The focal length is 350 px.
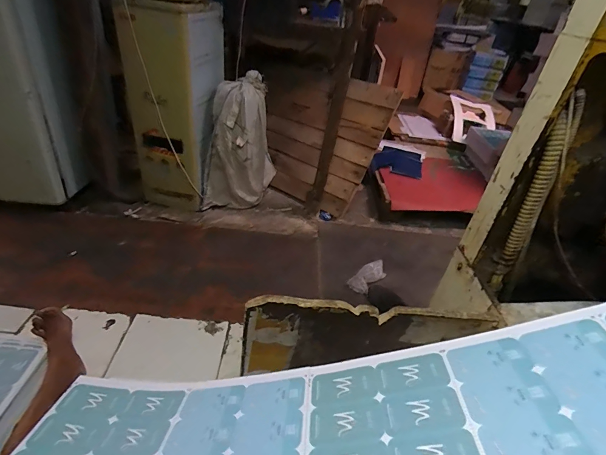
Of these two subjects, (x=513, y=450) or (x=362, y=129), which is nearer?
(x=513, y=450)

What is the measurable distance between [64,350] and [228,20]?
1.36m

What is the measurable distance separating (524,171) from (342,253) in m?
0.84

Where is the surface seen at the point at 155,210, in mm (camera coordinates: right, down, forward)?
(-677, -79, 1581)

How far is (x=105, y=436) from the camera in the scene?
1.615 ft

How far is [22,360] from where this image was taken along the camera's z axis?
0.89m

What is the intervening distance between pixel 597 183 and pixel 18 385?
1.35 m

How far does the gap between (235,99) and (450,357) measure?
1.23 meters

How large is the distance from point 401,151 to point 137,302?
5.709ft

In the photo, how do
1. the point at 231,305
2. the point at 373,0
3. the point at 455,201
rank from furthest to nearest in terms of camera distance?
the point at 373,0
the point at 455,201
the point at 231,305

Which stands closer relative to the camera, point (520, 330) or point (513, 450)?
point (513, 450)

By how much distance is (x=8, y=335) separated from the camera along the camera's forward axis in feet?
3.18

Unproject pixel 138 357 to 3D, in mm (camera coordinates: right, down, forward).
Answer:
(-483, 381, 1011)

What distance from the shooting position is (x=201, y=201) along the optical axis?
159.6 cm

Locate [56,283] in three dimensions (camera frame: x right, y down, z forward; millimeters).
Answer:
(-846, 193, 1187)

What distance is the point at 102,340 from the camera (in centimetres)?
101.8

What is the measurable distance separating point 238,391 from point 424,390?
27.4cm

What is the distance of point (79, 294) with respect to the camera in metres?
1.17

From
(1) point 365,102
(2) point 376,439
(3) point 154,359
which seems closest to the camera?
(2) point 376,439

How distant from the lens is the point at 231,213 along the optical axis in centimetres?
161.6

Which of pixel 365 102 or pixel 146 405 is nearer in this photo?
pixel 146 405

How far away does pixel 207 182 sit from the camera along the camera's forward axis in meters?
1.56

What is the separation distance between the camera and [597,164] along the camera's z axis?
2.152ft
